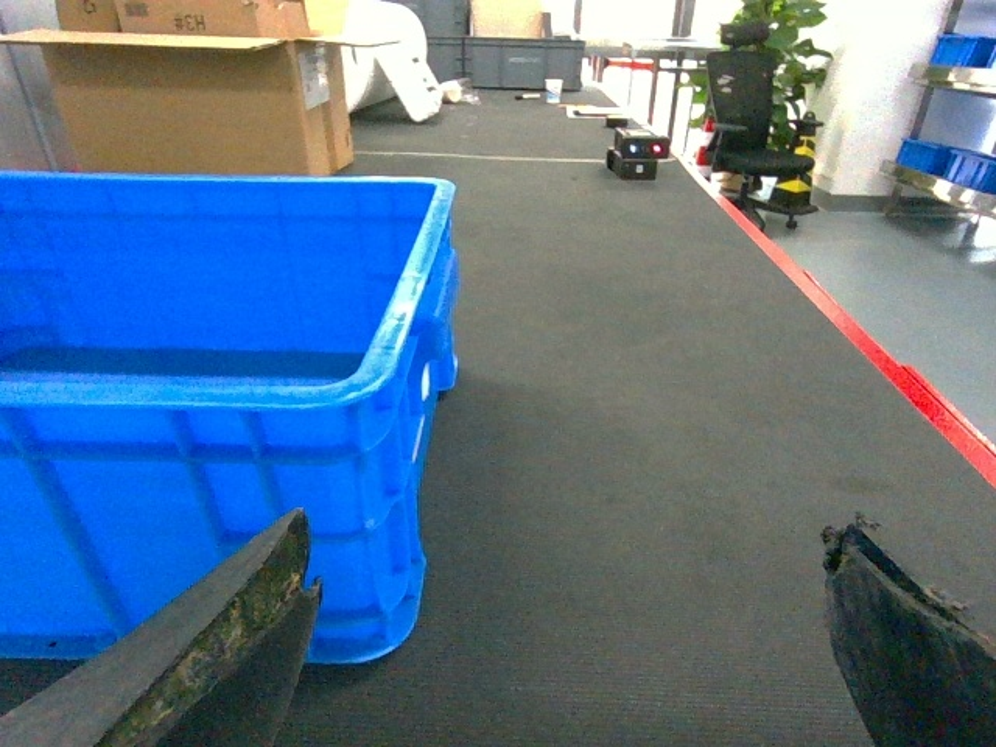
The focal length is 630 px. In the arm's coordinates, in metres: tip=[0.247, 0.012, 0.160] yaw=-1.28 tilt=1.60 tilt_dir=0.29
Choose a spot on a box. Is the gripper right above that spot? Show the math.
Box: pixel (204, 469)
Going straight down, the gripper lands: below the picture
Offset right in the picture ≈ -0.131 m
Offset up in the picture ≈ 0.123 m
Picture right, in the arm's axes = (cos(yaw), sin(yaw)) = (cos(-1.28), sin(-1.28)) = (0.287, -0.958)
Picture up, in the arm's axes = (-sin(yaw), cos(yaw)) = (0.958, 0.287)
Move = offset right × picture right + offset up × picture up = -0.131 × (0.287, -0.958) + 0.123 × (0.958, 0.287) = (0.080, 0.161) m
Target = tip + move = (0.247, 0.012) + (0.080, 0.161) = (0.327, 0.173) m
Length of the move = √(0.080² + 0.161²) = 0.180 m
Lined up (within 0.02 m)? 0.180 ≥ 0.02, so no
